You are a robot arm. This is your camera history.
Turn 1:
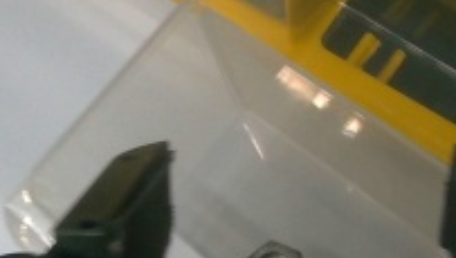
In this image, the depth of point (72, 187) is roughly 12.6 centimetres.
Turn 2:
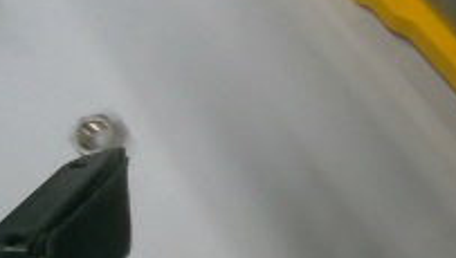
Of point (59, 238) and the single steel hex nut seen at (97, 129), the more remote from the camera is the single steel hex nut seen at (97, 129).
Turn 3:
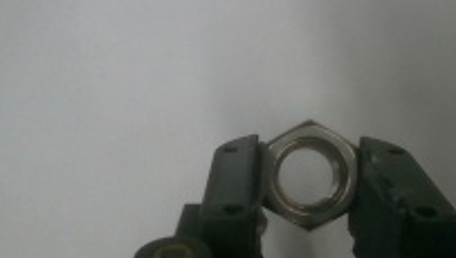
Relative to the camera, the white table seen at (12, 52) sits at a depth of 14.8 centimetres.
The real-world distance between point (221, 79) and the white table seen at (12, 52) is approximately 6.2 centimetres.
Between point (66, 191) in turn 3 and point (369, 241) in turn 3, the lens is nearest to point (369, 241) in turn 3.
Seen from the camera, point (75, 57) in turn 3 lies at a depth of 14.6 centimetres.
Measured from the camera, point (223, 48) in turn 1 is 16.1 centimetres away.
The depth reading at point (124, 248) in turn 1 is 7.1 centimetres.
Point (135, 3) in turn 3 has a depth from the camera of 14.8 centimetres.
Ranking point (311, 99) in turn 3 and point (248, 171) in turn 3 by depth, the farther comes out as point (311, 99) in turn 3.
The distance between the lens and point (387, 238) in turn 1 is 20.0 centimetres.
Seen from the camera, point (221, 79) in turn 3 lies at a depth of 14.3 centimetres.
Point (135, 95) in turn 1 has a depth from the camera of 13.8 centimetres.
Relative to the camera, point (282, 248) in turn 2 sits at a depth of 22.1 centimetres.
